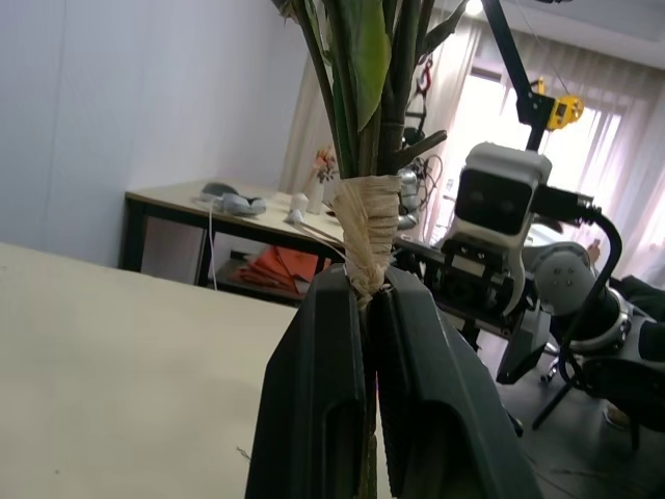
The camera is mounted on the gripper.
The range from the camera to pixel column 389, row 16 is 8.0 centimetres.
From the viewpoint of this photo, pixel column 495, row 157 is 25.0 centimetres away.
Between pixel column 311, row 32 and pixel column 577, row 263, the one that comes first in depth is pixel column 311, row 32.
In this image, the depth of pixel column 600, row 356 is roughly 34.2 centimetres.
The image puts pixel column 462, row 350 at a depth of 6.7 centimetres.
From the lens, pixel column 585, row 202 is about 22.3 centimetres away.
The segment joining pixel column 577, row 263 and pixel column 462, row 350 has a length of 29.7 centimetres.
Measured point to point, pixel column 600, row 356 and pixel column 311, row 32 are 36.9 centimetres apart.
